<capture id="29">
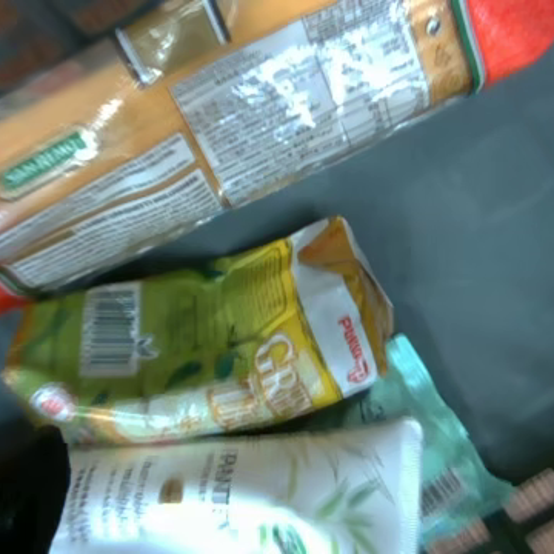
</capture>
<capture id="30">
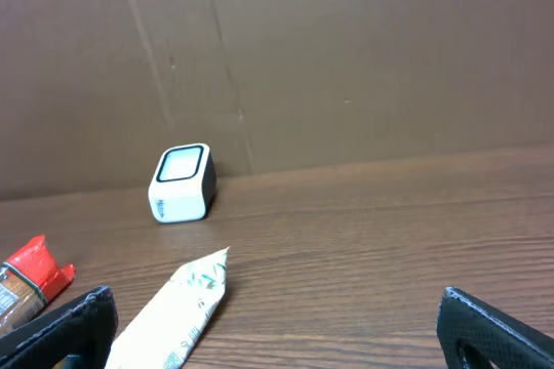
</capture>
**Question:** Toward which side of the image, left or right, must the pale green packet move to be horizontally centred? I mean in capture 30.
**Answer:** Right.

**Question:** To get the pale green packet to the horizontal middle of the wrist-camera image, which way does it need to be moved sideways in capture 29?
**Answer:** Left.

